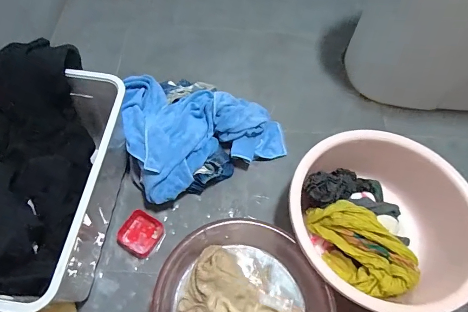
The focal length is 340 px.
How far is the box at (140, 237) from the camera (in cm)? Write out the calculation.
Edge pixels: (153, 217), (128, 252)
Real span ≈ 10.6 cm
Span in the image = √((153 − 128)² + (252 − 217)²) = 43 px
Depth = focal length × real span / span in the image = 340 × 10.6 / 43 = 83.8 cm
